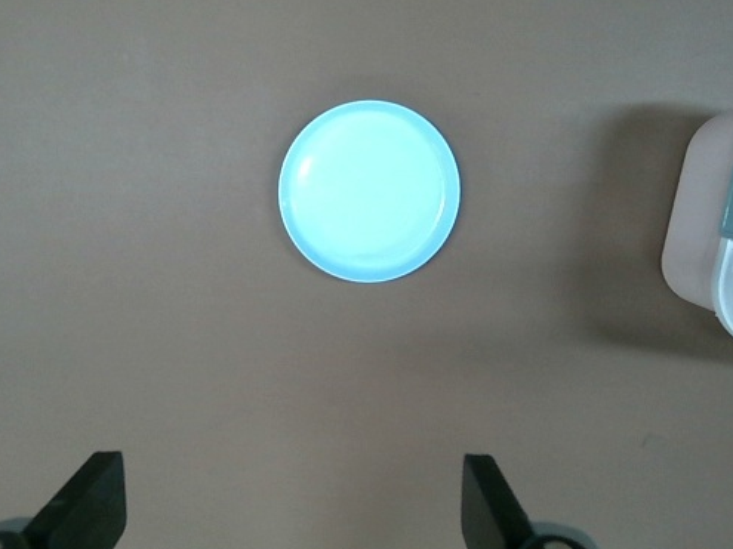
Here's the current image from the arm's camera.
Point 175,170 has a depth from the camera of 23.5 in.
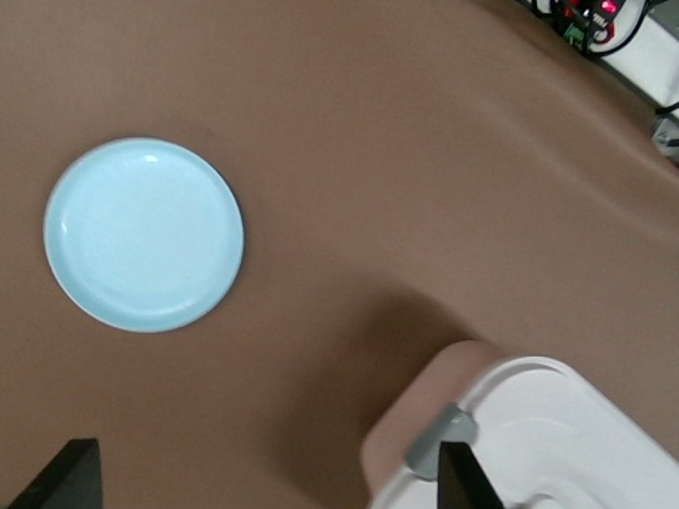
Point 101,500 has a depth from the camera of 5.8 in.
